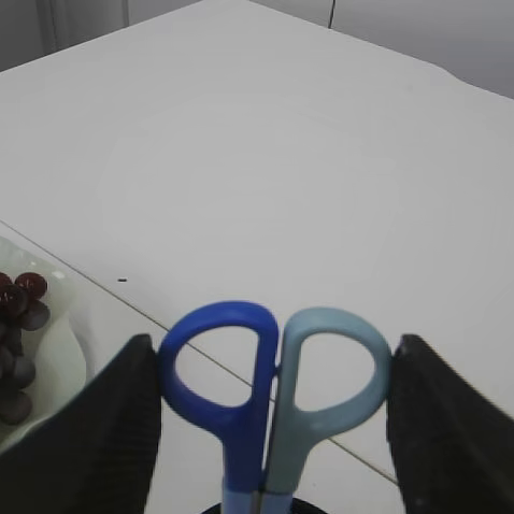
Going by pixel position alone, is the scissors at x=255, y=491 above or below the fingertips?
Below
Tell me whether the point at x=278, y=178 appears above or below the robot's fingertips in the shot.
Above
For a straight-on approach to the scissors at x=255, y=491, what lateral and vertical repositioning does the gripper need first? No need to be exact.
Left by 0.00 m, down by 0.04 m
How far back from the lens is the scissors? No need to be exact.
Roughly 0.13 m
